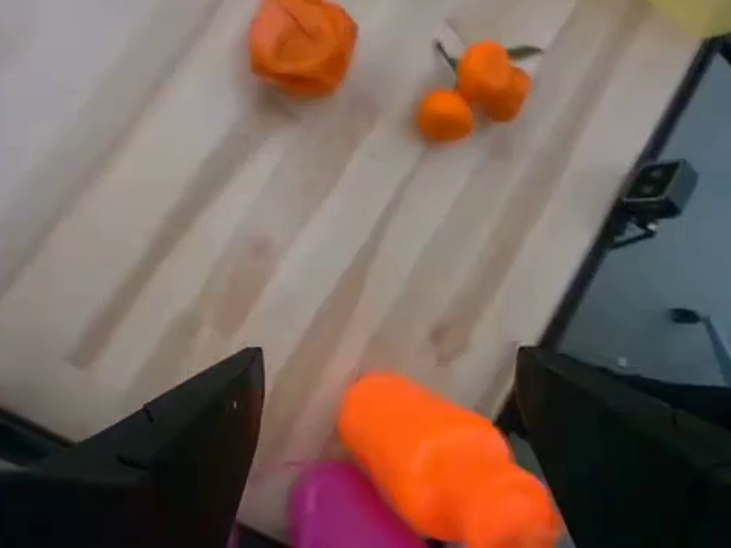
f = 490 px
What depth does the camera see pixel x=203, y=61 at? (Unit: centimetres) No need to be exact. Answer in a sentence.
In this image, the depth of pixel x=203, y=61 is roughly 35 cm.
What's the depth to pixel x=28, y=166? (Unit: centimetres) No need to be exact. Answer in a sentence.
Looking through the camera, pixel x=28, y=166 is about 31 cm away.
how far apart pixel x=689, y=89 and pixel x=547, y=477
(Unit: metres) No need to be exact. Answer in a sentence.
Taking depth into account, pixel x=689, y=89 and pixel x=547, y=477 are 0.55 m apart.
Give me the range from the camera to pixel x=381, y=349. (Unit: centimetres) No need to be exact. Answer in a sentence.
Seen from the camera, pixel x=381, y=349 lies at a depth of 40 cm.
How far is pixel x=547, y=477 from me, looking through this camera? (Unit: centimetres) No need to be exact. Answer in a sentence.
The camera is separated from pixel x=547, y=477 by 9 cm.
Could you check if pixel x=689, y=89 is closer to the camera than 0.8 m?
yes
